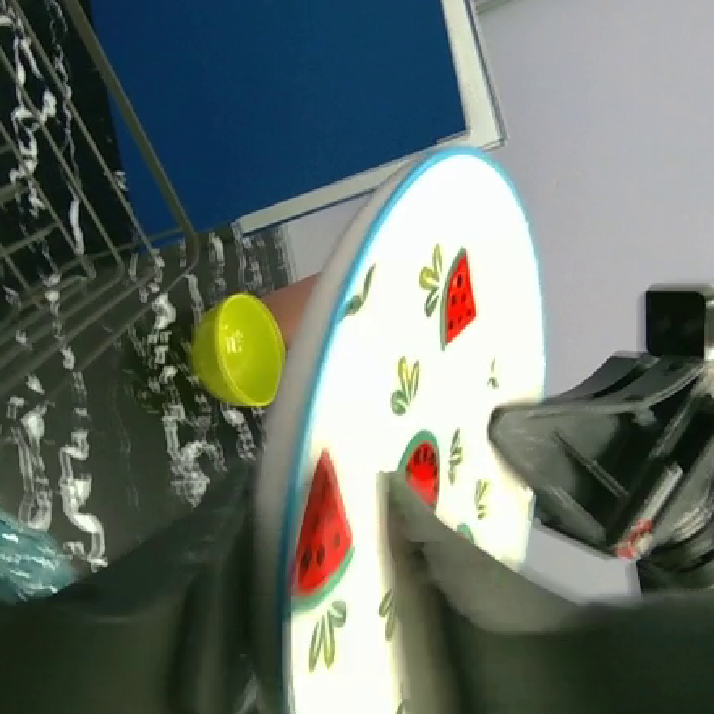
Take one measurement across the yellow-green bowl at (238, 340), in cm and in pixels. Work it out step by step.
Real span: about 10.9 cm
Edge pixels: (238, 295), (238, 405)
Apparent span = 405 - 295 = 110 px
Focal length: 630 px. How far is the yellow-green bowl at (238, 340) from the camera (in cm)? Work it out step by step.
Distance from the camera = focal length * real span / apparent span = 630 * 10.9 / 110 = 62.4 cm
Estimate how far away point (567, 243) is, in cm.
76.5
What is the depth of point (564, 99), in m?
0.751
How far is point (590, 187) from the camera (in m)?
0.748
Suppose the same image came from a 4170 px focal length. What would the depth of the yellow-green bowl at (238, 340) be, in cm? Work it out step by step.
Distance from the camera = focal length * real span / apparent span = 4170 * 10.9 / 110 = 413.2 cm
